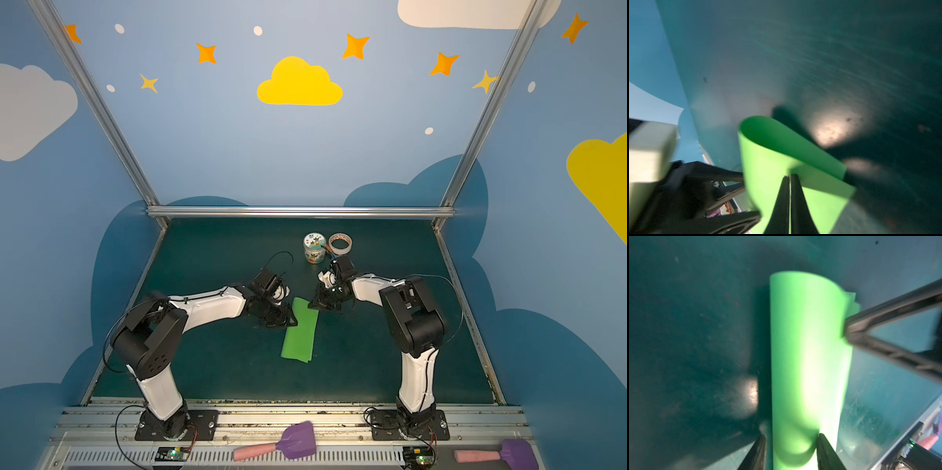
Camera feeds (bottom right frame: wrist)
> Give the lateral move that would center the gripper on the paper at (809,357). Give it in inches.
Right: 0.4 in
